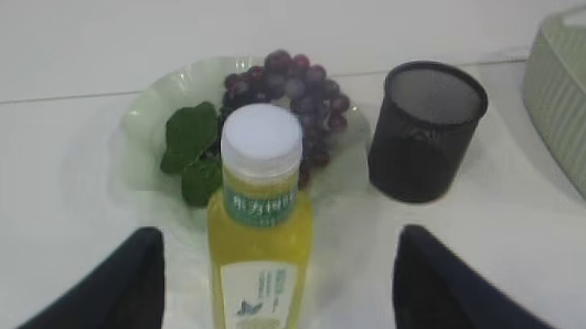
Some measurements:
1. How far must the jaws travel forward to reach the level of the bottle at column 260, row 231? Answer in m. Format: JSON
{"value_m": 0.150}
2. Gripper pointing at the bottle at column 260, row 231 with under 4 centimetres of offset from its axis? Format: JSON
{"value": false}
